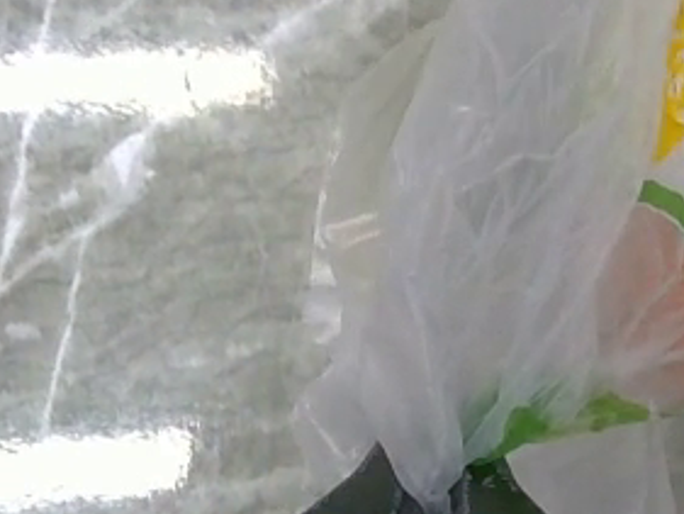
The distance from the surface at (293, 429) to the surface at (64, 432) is 65 millimeters.
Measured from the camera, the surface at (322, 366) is 286 millimeters away.
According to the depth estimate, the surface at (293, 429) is 287 millimeters from the camera.
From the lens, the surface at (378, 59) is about 278 millimeters away.
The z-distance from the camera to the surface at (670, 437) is 290 millimeters.
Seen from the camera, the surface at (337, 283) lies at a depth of 283 millimeters.
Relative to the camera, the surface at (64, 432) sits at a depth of 286 millimeters.
